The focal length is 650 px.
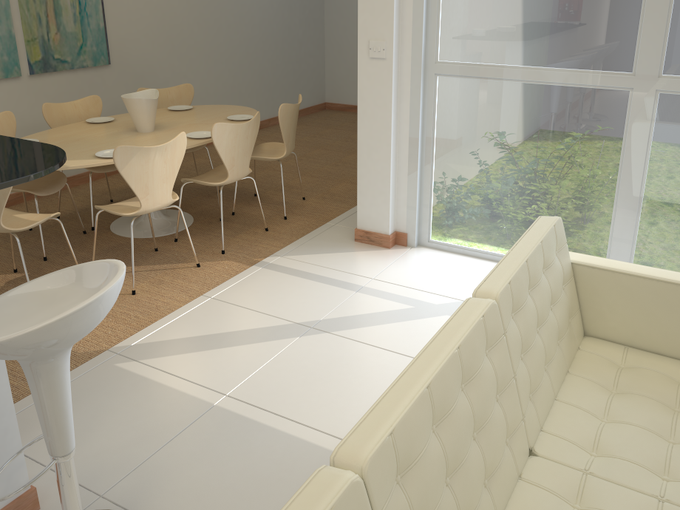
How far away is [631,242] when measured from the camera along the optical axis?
151 inches

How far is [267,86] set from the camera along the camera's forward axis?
805cm

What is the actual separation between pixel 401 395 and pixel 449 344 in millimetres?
241

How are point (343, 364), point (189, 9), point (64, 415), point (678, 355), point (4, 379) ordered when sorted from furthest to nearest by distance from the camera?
point (189, 9) → point (343, 364) → point (678, 355) → point (4, 379) → point (64, 415)

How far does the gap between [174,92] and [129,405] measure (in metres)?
3.48

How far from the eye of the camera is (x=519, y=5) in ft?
12.1

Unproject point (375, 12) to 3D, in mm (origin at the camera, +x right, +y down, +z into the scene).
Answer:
(219, -1512, 3995)

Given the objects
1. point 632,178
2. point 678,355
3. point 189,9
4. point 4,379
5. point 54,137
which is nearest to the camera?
point 4,379

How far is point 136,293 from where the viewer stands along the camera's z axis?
13.0 ft

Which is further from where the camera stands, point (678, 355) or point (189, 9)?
point (189, 9)

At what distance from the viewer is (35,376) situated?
1817 mm

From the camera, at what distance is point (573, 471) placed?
1891 mm

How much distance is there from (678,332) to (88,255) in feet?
11.9

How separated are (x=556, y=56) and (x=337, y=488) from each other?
3.21m

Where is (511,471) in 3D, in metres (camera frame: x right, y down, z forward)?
(0.47, 0.59, 1.82)

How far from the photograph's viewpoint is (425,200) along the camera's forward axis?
4.44 meters

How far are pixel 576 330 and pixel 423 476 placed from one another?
4.32 feet

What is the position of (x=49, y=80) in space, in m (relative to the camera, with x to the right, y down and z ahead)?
(-2.45, -1.48, 5.49)

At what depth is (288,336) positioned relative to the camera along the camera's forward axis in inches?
136

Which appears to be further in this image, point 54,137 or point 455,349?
point 54,137

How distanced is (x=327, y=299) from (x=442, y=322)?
0.69 meters

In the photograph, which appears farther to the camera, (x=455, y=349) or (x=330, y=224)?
(x=330, y=224)

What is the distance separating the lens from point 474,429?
1.66 meters
